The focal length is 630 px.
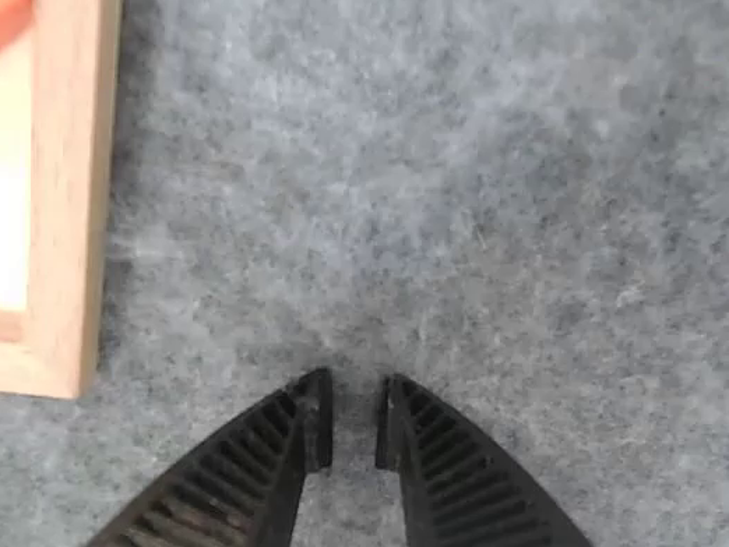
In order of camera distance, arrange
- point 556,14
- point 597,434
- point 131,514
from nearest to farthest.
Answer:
point 131,514, point 556,14, point 597,434

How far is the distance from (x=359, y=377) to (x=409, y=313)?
1.6 cm

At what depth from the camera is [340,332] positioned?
0.116 metres

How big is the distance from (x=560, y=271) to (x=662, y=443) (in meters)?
0.043

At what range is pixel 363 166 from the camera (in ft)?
0.355

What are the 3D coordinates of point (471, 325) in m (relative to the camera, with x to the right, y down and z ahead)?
(0.020, 0.010, 0.117)

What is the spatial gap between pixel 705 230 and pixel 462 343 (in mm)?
48

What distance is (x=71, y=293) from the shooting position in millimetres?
102

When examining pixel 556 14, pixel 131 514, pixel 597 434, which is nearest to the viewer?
pixel 131 514

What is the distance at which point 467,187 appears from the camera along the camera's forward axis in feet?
0.361

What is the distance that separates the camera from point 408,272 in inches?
4.46

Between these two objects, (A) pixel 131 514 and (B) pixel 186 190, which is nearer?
(A) pixel 131 514

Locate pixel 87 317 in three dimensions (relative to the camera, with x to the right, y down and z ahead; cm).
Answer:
(-4.6, 0.7, 10.6)

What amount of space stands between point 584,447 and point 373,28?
88mm

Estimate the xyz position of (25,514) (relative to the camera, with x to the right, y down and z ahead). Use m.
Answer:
(-0.065, 0.046, 0.121)

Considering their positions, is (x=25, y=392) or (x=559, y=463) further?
(x=559, y=463)

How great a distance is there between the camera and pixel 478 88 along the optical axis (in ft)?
0.347

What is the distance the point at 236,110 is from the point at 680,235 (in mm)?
81

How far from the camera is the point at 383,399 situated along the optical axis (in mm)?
118

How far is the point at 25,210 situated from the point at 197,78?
0.036m

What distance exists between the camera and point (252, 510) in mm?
85

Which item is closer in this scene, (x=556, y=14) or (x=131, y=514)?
(x=131, y=514)

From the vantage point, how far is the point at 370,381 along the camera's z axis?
0.119 meters
